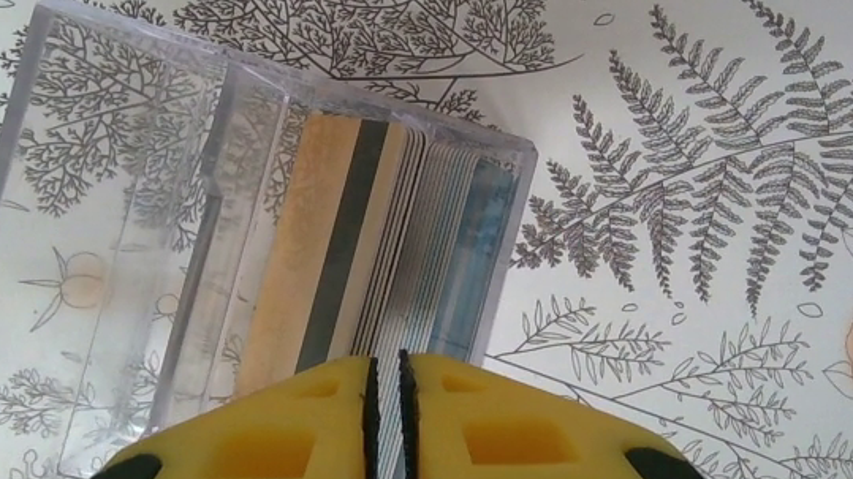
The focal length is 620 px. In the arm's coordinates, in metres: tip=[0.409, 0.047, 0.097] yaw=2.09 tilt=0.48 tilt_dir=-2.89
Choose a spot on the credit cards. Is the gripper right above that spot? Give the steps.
Credit cards: pixel (410, 234)
Going straight down, the gripper lands at: (346, 283)
Error right in the picture ≈ 0.019 m
Error up in the picture ≈ 0.013 m
Picture right, in the arm's axes = (cos(yaw), sin(yaw)) = (cos(2.09), sin(2.09)) = (-0.496, 0.868)
Picture up, in the arm's axes = (-sin(yaw), cos(yaw)) = (-0.868, -0.496)
Move = error right × picture right + error up × picture up = 0.019 × (-0.496, 0.868) + 0.013 × (-0.868, -0.496) = (-0.021, 0.010) m
Target = tip + move = (0.409, 0.047) + (-0.021, 0.010) = (0.388, 0.057) m
Distance to move = √((-0.021)² + 0.010²) = 0.023 m
Lined up (within 0.02 m)? 0.023 ≥ 0.02, so no
